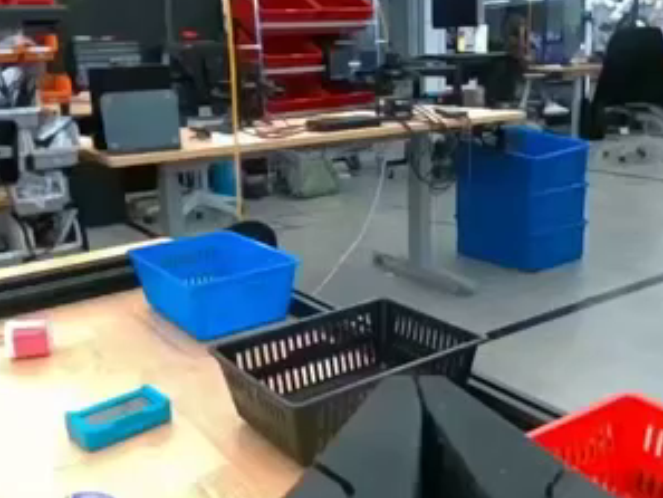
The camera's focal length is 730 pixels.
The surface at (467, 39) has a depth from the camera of 5.02 meters.
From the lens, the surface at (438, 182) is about 3.58 meters away.
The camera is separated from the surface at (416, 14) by 4.99 meters.
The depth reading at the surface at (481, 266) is 3.42 meters.
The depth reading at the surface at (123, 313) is 0.71 meters.
